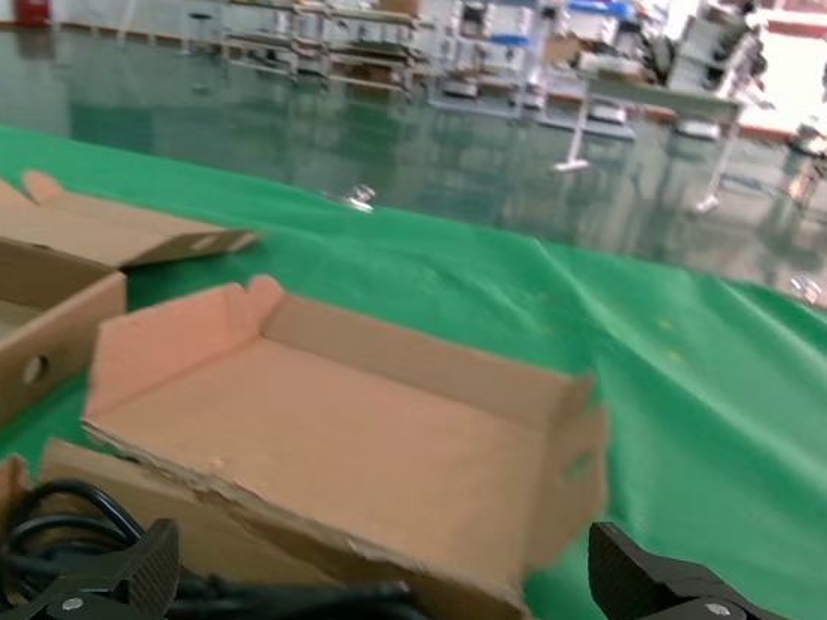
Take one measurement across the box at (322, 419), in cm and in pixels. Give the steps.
Real size ~ 25.2 cm
Edges: (97, 348), (601, 507)
Size in pixels = sqrt((601 - 97)**2 + (507 - 348)**2) = 528 px
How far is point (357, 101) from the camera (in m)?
4.819
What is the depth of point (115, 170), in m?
0.752
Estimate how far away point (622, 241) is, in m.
2.795
